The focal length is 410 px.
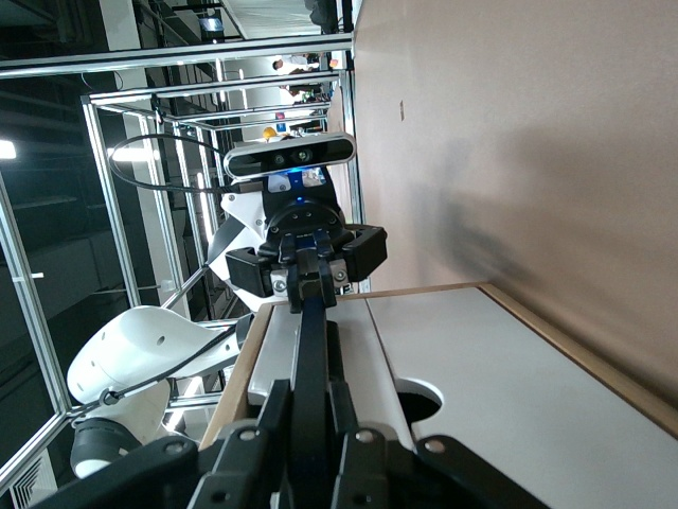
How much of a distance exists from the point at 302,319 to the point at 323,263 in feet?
0.198

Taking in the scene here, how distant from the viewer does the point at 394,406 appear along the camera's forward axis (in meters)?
0.194

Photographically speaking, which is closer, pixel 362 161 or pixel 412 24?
pixel 412 24

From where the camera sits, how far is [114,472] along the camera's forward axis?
0.329 ft

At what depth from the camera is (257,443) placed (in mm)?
114

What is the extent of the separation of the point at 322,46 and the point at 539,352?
1.233 metres

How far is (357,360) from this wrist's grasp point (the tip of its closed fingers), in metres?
0.082

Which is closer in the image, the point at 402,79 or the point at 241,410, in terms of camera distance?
the point at 241,410

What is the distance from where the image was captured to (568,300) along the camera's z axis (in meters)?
0.249

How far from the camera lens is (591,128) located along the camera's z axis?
0.698ft

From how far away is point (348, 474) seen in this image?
96 millimetres

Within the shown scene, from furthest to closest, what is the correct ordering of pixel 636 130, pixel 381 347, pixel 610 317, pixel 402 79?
pixel 402 79 → pixel 381 347 → pixel 610 317 → pixel 636 130

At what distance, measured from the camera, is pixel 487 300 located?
1.066 feet

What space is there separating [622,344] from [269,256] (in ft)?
0.750

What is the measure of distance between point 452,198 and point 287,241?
0.730 feet

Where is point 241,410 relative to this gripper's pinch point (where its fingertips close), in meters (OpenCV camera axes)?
(-0.039, 0.017, 0.039)

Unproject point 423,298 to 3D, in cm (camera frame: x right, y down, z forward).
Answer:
(6.8, 3.5, 34.3)

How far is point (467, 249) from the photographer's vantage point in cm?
41.9

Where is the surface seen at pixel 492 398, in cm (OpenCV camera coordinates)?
(7.3, 6.8, 19.7)

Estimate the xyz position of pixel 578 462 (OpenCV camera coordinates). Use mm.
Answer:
(89, 78, 153)

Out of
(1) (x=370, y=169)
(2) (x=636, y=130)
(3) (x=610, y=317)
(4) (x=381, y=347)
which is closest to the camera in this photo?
(2) (x=636, y=130)

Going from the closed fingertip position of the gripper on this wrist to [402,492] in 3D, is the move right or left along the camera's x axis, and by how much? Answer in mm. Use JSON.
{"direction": "right", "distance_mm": 27}

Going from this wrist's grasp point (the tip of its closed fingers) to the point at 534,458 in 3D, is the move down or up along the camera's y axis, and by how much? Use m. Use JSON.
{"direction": "down", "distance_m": 0.018}

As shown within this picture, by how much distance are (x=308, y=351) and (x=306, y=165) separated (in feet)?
0.610

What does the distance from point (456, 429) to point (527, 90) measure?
0.224 m

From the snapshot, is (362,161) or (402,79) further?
(362,161)

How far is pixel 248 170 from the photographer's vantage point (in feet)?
1.052
